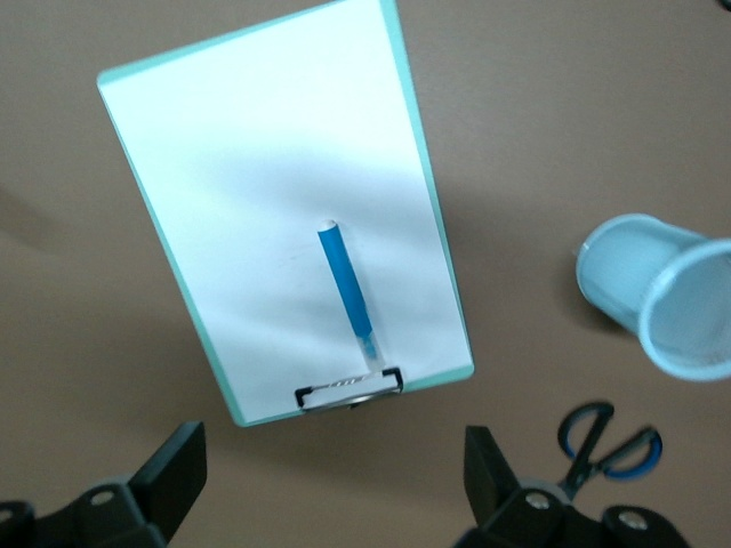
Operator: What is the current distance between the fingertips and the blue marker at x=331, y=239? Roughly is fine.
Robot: Measured at the fingertips, my distance to the blue marker at x=331, y=239 is 20 centimeters.
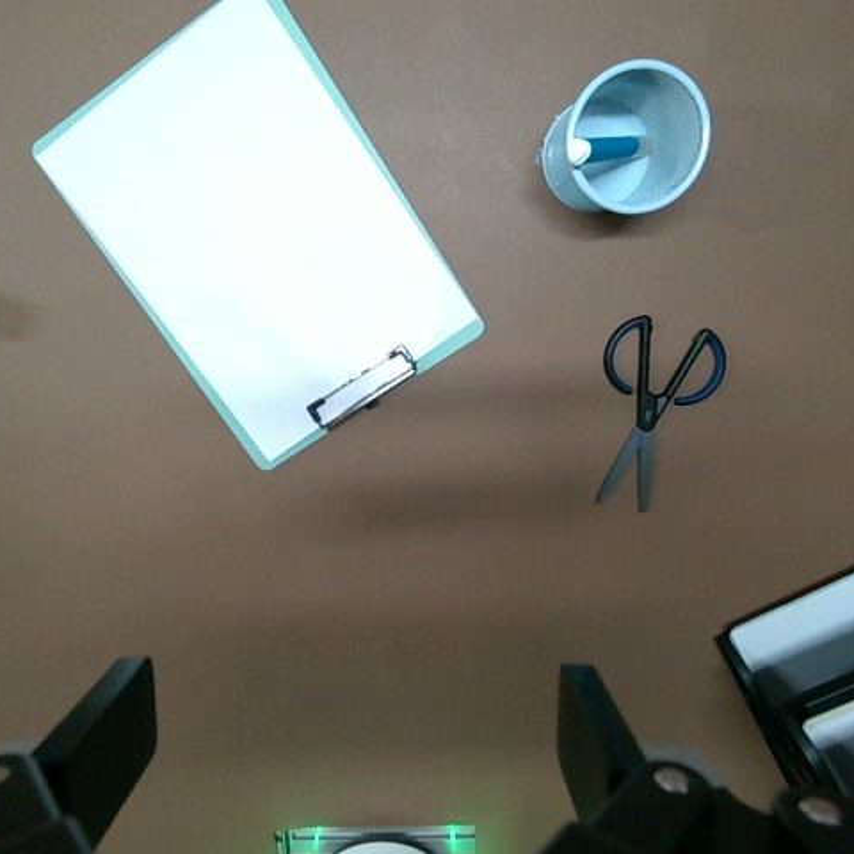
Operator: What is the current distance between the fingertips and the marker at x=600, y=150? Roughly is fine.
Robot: Measured at the fingertips, my distance to the marker at x=600, y=150 is 41 centimeters.
